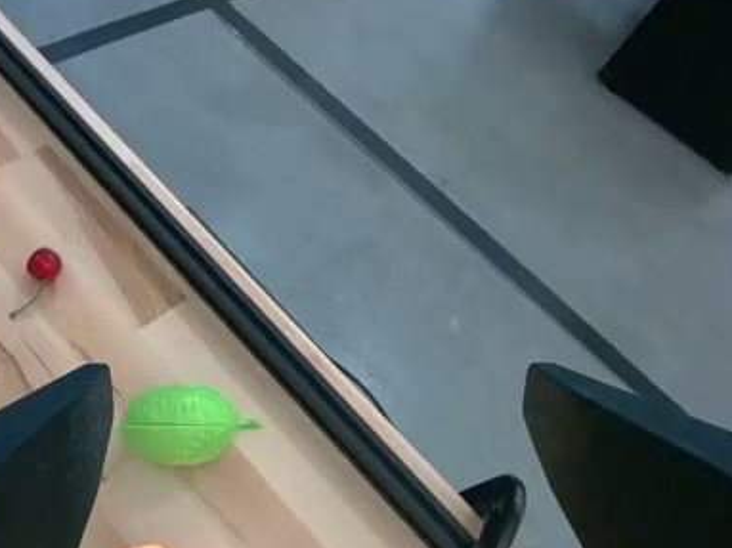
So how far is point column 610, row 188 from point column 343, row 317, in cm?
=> 113 centimetres
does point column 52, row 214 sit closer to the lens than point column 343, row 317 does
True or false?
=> true
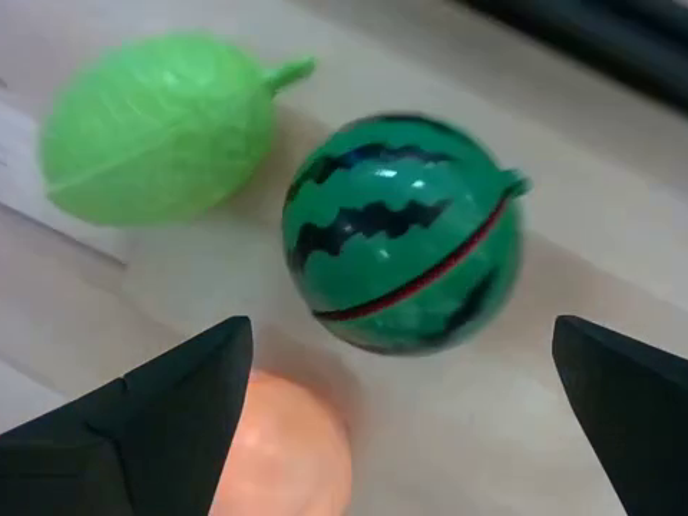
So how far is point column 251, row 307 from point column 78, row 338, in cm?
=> 7 centimetres
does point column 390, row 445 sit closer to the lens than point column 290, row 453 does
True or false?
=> false
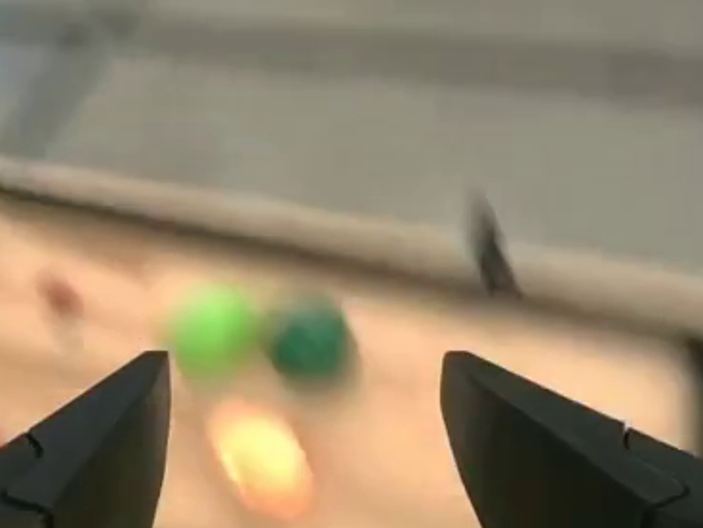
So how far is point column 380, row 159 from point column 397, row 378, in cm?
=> 124 centimetres
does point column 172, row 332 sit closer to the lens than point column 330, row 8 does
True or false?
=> true
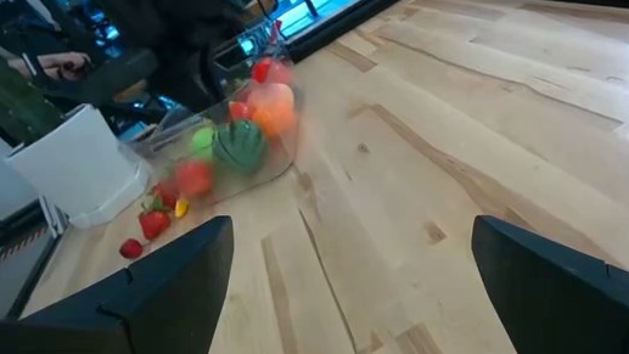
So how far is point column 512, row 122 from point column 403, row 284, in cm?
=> 17 centimetres
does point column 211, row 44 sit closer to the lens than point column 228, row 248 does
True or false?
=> false
